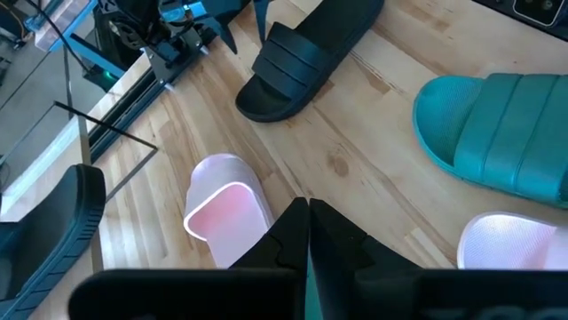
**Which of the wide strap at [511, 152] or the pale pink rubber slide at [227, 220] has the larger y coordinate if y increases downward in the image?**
the pale pink rubber slide

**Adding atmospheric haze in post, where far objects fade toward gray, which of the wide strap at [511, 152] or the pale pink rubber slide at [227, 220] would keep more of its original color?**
the wide strap

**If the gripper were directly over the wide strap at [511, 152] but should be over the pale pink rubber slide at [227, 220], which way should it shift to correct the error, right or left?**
left

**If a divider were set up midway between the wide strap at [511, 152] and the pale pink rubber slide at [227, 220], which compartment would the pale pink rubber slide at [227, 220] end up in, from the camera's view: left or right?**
left

